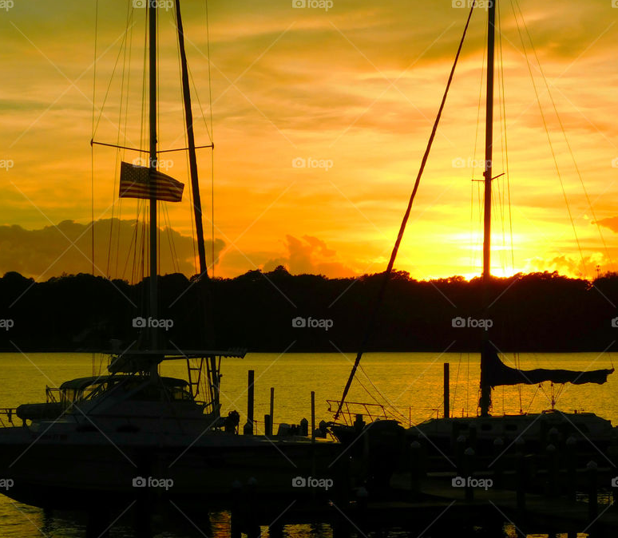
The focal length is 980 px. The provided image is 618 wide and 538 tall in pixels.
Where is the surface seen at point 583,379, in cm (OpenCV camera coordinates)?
(1137, 458, 4079)

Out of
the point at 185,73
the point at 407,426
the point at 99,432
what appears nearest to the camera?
the point at 99,432

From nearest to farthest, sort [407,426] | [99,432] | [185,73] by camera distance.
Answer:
[99,432] → [185,73] → [407,426]

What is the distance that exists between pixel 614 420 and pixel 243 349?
54.7m

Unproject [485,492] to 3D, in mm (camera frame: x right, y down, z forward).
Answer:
(4935, 6278, 27584)

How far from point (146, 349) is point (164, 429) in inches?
96.4

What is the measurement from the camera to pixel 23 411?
42.3m

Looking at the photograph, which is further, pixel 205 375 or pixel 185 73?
pixel 185 73

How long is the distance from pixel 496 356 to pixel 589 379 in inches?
263

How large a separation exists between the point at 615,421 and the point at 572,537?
49942 millimetres

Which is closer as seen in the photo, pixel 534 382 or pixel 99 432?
pixel 99 432

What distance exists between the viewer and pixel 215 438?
27069 millimetres

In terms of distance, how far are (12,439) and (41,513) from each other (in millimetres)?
7153

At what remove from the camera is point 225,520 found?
106ft

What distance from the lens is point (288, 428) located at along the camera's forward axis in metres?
32.7

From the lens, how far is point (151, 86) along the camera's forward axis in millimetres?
29029

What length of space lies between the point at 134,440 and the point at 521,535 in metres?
10.6

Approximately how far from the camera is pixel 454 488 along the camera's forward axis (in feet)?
92.8

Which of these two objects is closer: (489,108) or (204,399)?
(204,399)

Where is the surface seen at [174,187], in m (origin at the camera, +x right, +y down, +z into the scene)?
(-3.97, -2.41, 28.79)

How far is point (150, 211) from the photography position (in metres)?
28.7

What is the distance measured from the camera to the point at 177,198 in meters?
28.7

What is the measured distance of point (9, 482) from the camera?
26934 millimetres
